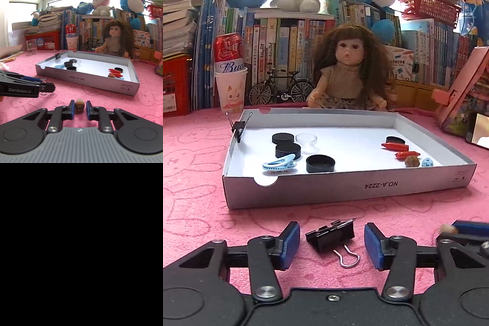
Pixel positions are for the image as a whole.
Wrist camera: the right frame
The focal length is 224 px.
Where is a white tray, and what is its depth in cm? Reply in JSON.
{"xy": [350, 188], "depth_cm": 20.8}
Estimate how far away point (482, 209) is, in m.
0.23
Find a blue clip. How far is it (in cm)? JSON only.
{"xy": [280, 165], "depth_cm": 24.2}
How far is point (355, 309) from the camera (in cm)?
5.3
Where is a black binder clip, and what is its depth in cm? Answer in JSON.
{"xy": [330, 237], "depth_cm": 15.8}
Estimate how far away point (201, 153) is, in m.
0.27
